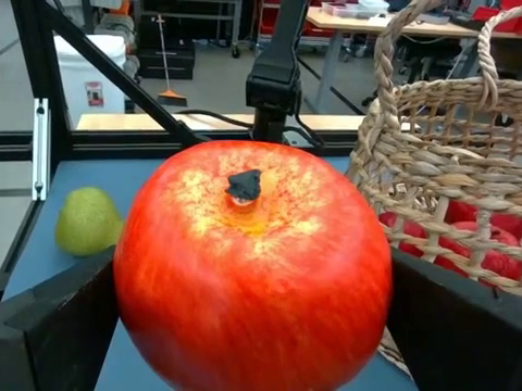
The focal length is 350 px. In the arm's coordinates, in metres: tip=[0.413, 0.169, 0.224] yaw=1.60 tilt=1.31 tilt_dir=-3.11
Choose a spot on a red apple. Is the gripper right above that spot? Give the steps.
Red apple: at (498, 262)
Going straight down, the gripper lands at: (245, 256)
Error right in the image: about 0.174 m
Error up in the image: about 0.081 m
Image right, in the arm's axes = (cos(yaw), sin(yaw)) = (cos(1.60), sin(1.60)) = (-0.029, 1.000)
Image up, in the arm's axes = (-sin(yaw), cos(yaw)) = (-1.000, -0.029)
Move = error right * image right + error up * image up = 0.174 * (-0.029, 1.000) + 0.081 * (-1.000, -0.029) = (-0.086, 0.172) m
Goal = tip + move = (0.413, 0.169) + (-0.086, 0.172) = (0.327, 0.341) m
Length of the move = sqrt((-0.086)^2 + 0.172^2) = 0.192 m
Lined up (within 0.02 m)? 0.192 >= 0.02, so no
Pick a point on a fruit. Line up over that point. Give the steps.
Fruit: at (251, 260)
Going straight down, the gripper lands at: (245, 256)
Error right in the image: about -0.003 m
Error up in the image: about -0.028 m
Image right, in the arm's axes = (cos(yaw), sin(yaw)) = (cos(1.60), sin(1.60)) = (-0.029, 1.000)
Image up, in the arm's axes = (-sin(yaw), cos(yaw)) = (-1.000, -0.029)
Move = error right * image right + error up * image up = -0.003 * (-0.029, 1.000) + (-0.028) * (-1.000, -0.029) = (0.028, -0.002) m
Goal = tip + move = (0.413, 0.169) + (0.028, -0.002) = (0.441, 0.167) m
Length of the move = sqrt(0.028^2 + (-0.002)^2) = 0.028 m
Already lined up (within 0.02 m)? 0.028 >= 0.02, so no
